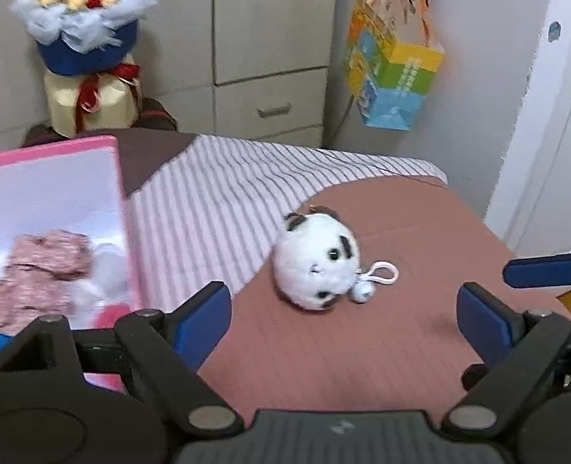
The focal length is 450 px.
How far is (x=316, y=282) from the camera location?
0.332 meters

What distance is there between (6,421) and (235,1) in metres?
1.062

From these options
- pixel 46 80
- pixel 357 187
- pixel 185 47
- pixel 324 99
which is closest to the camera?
pixel 357 187

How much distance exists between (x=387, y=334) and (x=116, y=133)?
0.456 metres

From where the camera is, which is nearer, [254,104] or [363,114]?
[363,114]

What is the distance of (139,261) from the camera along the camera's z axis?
1.295 ft

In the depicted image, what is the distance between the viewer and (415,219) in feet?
1.528

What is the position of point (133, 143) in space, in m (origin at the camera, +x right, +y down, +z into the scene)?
(-0.203, -0.112, 0.560)

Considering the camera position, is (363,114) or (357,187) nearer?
(357,187)

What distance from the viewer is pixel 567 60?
1.977 feet

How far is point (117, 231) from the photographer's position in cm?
40.7

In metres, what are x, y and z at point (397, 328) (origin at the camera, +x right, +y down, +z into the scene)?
(0.090, 0.081, 0.353)

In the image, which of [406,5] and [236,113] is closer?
[406,5]

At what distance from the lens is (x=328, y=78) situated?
4.086 ft

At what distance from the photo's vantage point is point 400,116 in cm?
84.4

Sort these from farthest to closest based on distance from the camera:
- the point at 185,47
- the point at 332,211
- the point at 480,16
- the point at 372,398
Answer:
the point at 185,47 → the point at 480,16 → the point at 332,211 → the point at 372,398

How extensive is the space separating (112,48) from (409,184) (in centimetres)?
54.0

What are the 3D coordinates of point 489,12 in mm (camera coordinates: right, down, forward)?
(345, -375, 639)

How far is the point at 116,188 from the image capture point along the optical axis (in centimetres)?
37.9

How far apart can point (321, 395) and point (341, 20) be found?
105.1cm

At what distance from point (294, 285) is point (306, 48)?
3.103 feet

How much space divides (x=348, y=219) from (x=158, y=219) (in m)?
0.193

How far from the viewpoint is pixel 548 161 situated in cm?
74.9
